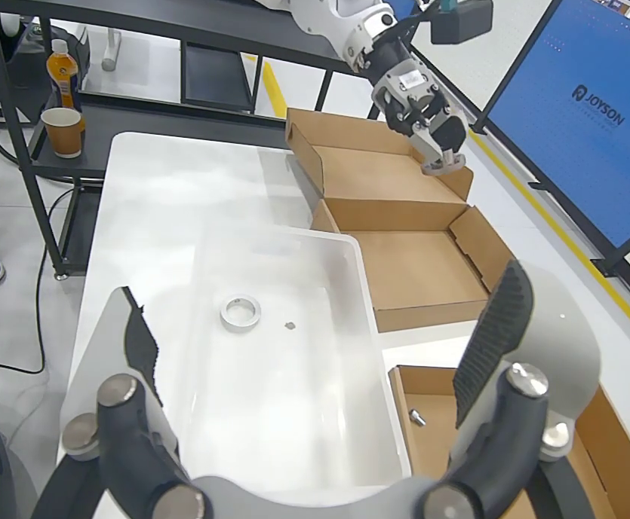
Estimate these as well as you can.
The distance from the camera to the surface at (362, 4) is 0.42 metres.
Taking depth into account, the surface at (160, 78) and the surface at (156, 74) are 0.03 metres apart.
Between the surface at (156, 74) and the surface at (272, 369), the one that lies farther from the camera is the surface at (156, 74).
From where the picture was taken, the surface at (222, 68) is about 1.73 metres away.
Measured point to point, the surface at (559, 203) and the surface at (362, 4) are 2.13 metres apart.
Ranking the surface at (559, 203) and the surface at (609, 302) by depth, the farther comes out as the surface at (559, 203).
The surface at (160, 78) has a depth from the camera of 1.66 metres.
